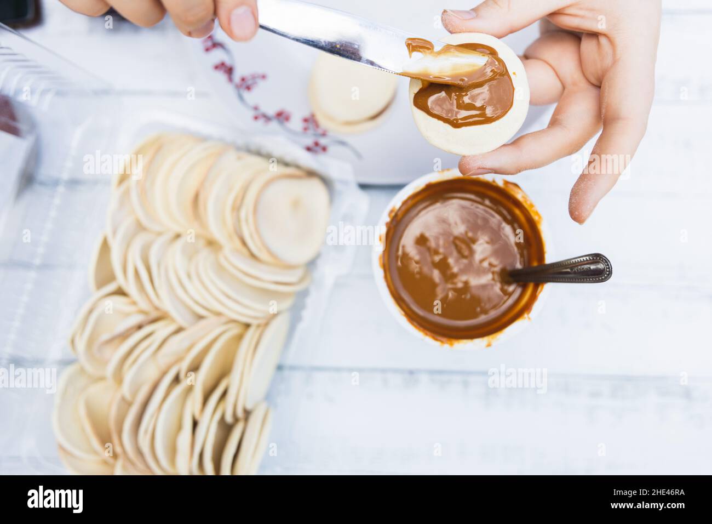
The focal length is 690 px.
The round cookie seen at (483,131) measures 5.9 cm across.
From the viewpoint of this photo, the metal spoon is 36.4 cm away.
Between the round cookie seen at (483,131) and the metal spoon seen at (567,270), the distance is 8.6 cm.
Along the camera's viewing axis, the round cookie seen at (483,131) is 34.6 cm out.
